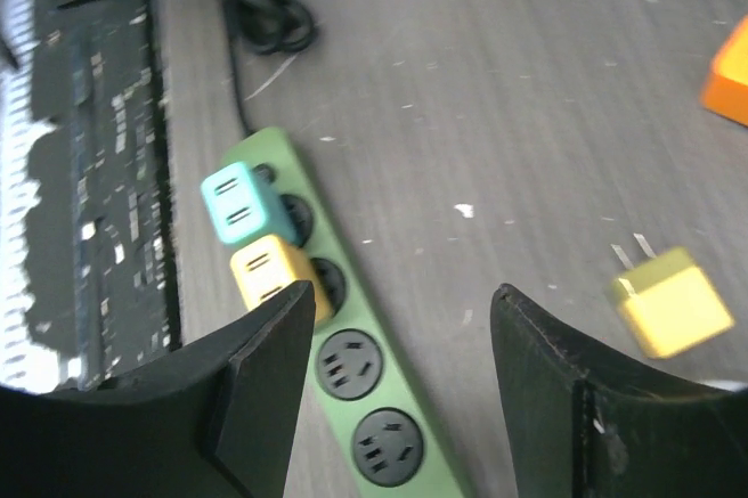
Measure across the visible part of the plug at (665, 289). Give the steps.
True size ~ 4.3 cm
Opposite edges: (623, 316), (701, 268)
Size in pixels = sqrt((701 - 623)**2 + (316 - 268)**2) = 92 px
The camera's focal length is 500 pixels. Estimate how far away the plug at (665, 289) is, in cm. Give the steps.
Depth = focal length * true size / size in pixels = 500 * 4.3 / 92 = 23.4 cm
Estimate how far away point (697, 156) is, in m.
0.28
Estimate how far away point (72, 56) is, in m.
0.39
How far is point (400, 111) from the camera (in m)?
0.33
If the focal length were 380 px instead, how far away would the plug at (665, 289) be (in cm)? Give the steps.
Depth = focal length * true size / size in pixels = 380 * 4.3 / 92 = 17.8 cm
